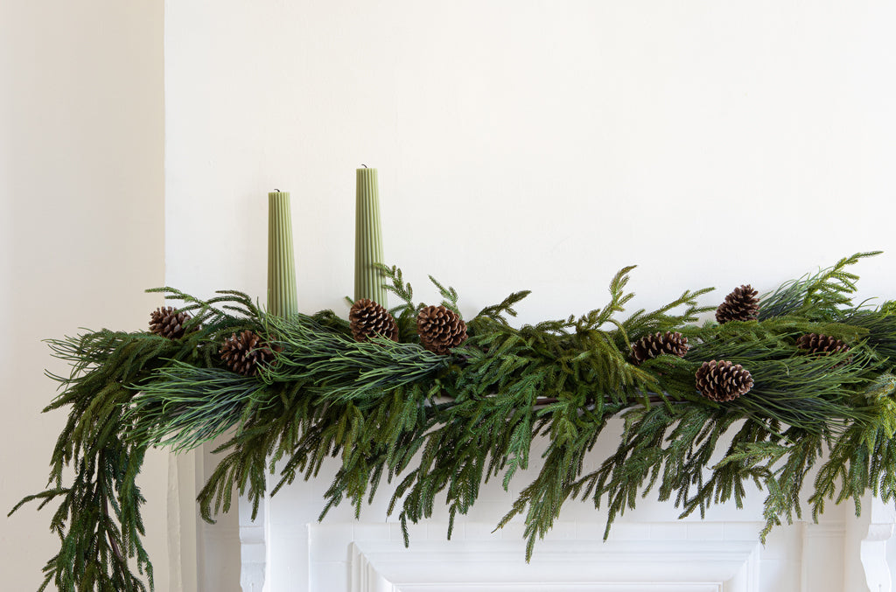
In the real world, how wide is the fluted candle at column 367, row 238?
~0.04 meters.
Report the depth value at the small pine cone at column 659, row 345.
~1.22 meters.
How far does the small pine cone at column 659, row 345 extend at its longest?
~0.08 meters.
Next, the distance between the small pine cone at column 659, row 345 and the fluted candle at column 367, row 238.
~0.46 meters.
